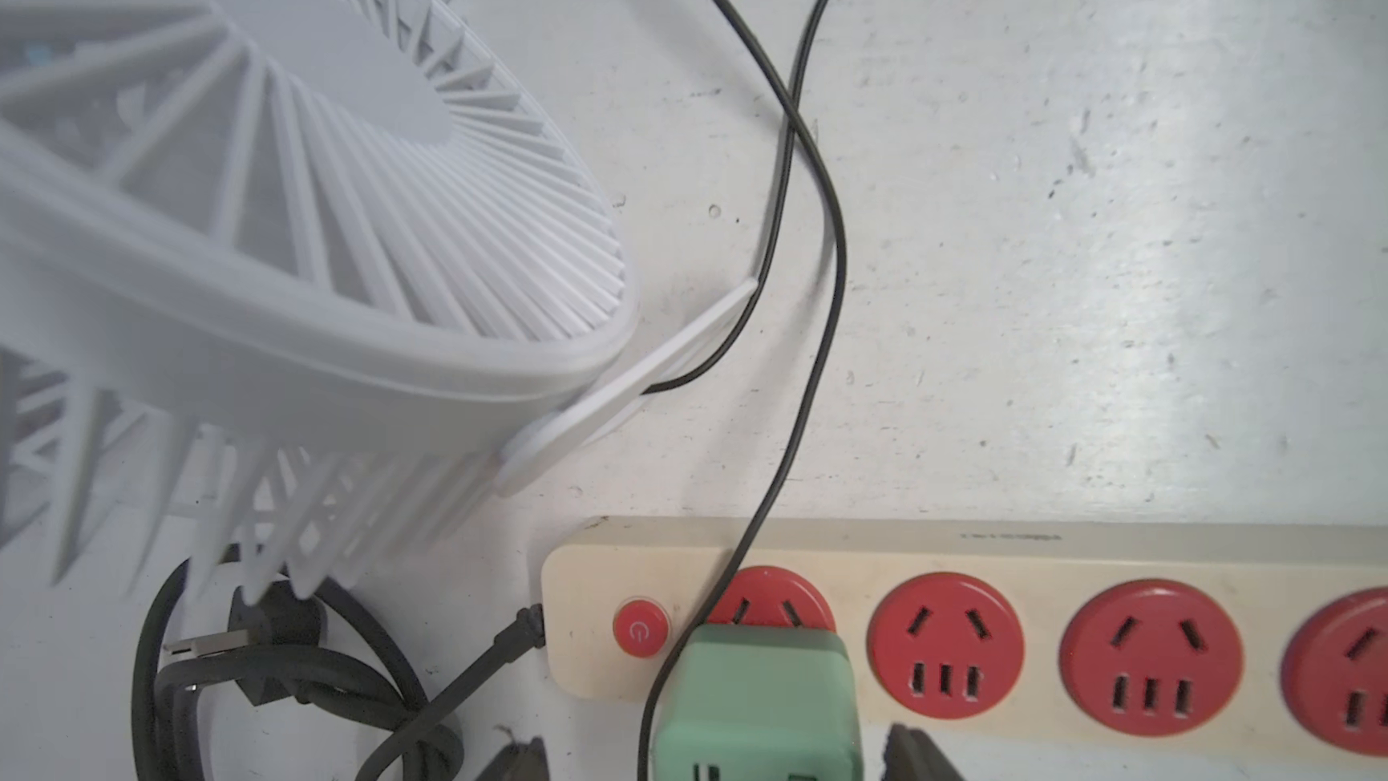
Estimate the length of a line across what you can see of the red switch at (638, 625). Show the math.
Physical size ≈ 1.5 cm
Edges: (620, 607), (661, 648)
Size in the image = sqrt((661 - 620)^2 + (648 - 607)^2) = 58 px
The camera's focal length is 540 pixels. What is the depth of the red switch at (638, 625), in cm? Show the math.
Depth = focal length * physical size / size in the image = 540 * 1.5 / 58 = 14.0 cm
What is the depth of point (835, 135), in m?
0.148
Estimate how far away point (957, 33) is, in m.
0.139
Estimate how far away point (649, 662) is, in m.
0.146
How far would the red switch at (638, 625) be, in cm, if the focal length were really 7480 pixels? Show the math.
Depth = focal length * physical size / size in the image = 7480 * 1.5 / 58 = 193.4 cm
